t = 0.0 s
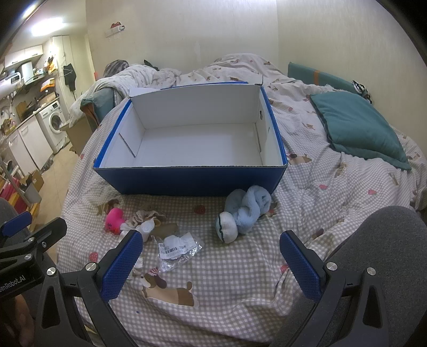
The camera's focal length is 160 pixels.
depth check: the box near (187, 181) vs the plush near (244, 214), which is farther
box

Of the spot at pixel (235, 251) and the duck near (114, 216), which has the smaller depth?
spot at pixel (235, 251)

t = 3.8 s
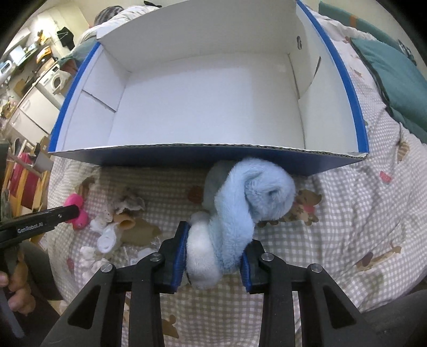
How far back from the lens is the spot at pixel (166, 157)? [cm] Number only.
12.9

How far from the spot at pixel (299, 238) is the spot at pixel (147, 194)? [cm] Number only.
18.5

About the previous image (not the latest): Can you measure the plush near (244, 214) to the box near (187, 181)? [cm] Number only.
10.8

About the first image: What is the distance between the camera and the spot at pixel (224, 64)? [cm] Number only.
110.7

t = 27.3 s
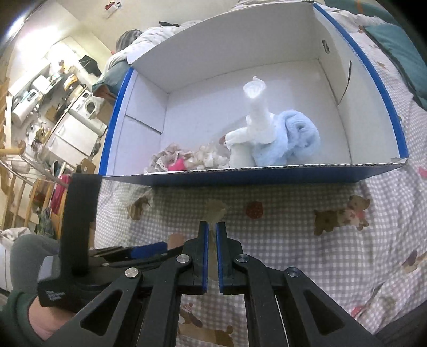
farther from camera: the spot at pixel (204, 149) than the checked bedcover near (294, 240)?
Yes

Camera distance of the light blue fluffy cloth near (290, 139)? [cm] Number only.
14.4

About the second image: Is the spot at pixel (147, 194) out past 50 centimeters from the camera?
No

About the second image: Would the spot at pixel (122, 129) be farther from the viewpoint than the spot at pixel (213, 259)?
Yes

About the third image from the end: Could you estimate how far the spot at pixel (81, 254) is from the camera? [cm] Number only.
20.4

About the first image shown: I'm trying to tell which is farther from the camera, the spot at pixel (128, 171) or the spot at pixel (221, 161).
spot at pixel (221, 161)

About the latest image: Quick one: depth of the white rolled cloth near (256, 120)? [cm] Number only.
11.8

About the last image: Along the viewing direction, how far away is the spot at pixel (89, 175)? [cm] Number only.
10.0

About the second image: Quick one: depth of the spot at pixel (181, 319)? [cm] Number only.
12.2

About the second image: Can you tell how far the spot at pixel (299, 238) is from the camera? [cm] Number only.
13.4

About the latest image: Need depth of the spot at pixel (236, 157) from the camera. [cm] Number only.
16.3

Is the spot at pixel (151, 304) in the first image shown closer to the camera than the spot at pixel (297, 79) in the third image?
Yes

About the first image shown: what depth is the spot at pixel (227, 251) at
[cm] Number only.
21.9

